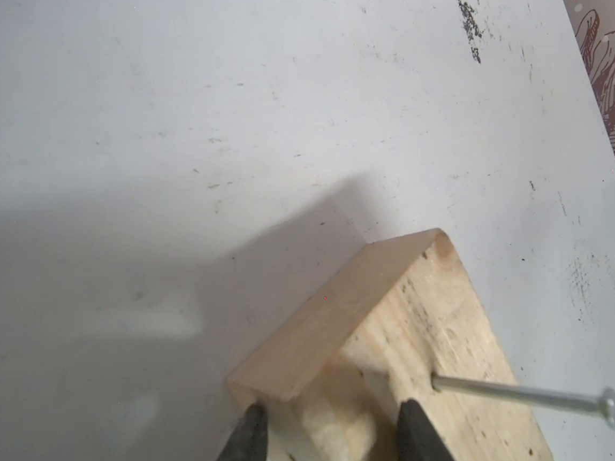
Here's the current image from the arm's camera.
By how much, and which way, is the wood block off to the side of the gripper?
Answer: Around 18 mm to the right.
How far ahead of the fingertips, in the direction they point, is the wood block?
Answer: Roughly 17 mm ahead of the tips.
wrist cam: the wood block above or below the jaws' center line, how far
Answer: Nudge it 15 mm up.
